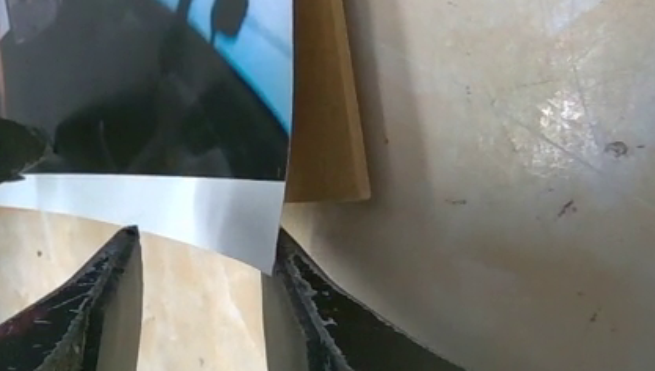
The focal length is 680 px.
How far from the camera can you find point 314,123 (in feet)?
0.460

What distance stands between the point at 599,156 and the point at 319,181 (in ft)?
0.186

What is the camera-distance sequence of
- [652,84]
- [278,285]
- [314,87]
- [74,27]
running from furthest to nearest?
[74,27], [314,87], [278,285], [652,84]

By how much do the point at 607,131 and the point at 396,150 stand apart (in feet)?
0.129

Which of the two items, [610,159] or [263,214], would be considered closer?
[610,159]

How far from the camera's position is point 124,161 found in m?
0.212

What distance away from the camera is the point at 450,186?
122mm

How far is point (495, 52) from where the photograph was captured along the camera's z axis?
111mm

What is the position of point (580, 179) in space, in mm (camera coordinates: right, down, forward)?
(36, -1, 105)

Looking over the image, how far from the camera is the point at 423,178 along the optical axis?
12.6cm

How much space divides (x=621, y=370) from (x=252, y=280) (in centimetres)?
9.2

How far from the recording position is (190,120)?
0.573ft

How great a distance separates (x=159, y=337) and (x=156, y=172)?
61 millimetres

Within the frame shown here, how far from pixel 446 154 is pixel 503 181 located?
1.2cm

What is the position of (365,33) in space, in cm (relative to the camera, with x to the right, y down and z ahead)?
(0.7, -2.9, 13.0)

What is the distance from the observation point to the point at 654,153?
0.316 feet

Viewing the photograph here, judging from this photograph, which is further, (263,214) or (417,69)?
(263,214)

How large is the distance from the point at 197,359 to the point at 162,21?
10.0cm

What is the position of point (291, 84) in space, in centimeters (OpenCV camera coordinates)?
(-0.8, -2.1, 14.0)

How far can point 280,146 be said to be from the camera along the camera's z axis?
0.146 meters

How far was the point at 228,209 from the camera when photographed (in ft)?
0.545

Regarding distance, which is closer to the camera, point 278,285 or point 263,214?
point 278,285

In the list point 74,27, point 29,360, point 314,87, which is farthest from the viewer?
point 74,27
